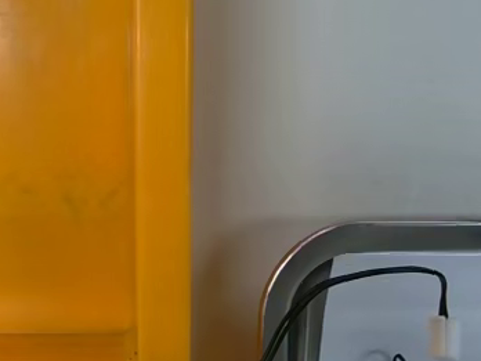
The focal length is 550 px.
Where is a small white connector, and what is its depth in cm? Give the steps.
Location: (445, 338)
Edge pixels: (430, 338), (459, 338)
Size in pixels = 459 - 430 = 29 px
Real size ≈ 1.3 cm
Depth = focal length × real size / size in pixels = 550 × 1.3 / 29 = 24.7 cm
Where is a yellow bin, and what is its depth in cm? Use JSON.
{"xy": [25, 14], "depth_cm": 21.0}
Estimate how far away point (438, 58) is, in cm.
22.1
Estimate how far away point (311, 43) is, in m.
0.218
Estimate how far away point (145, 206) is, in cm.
16.3
